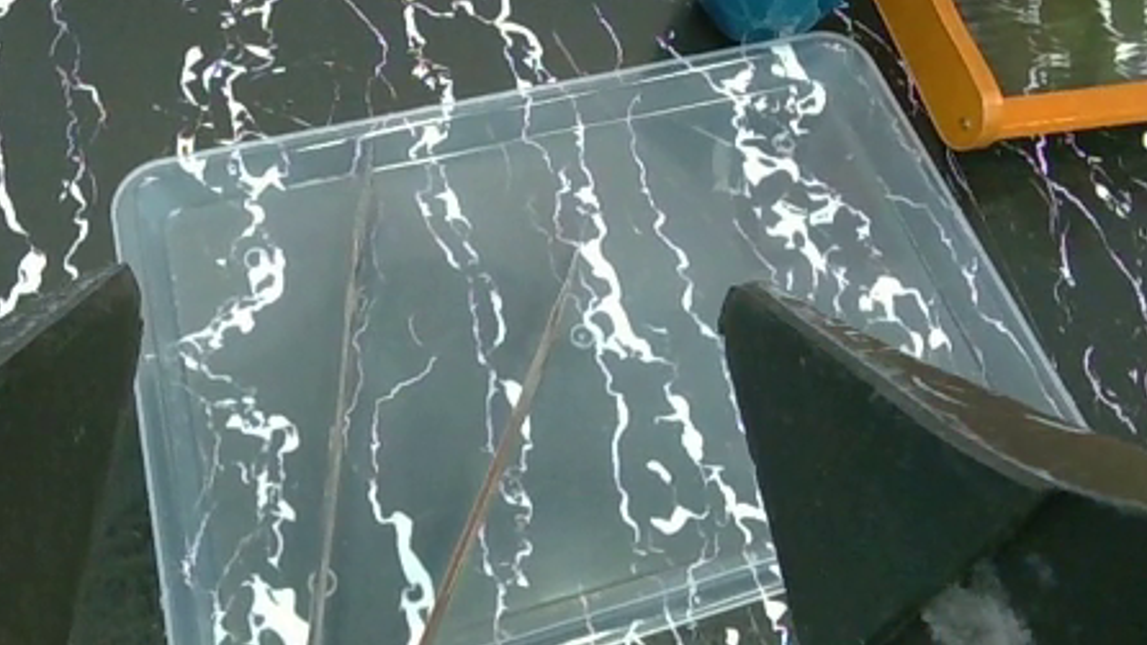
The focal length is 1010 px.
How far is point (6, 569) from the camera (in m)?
0.10
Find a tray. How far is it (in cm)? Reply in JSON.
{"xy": [860, 219], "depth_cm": 48.1}
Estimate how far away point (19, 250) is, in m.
0.45
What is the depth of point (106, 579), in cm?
38.6
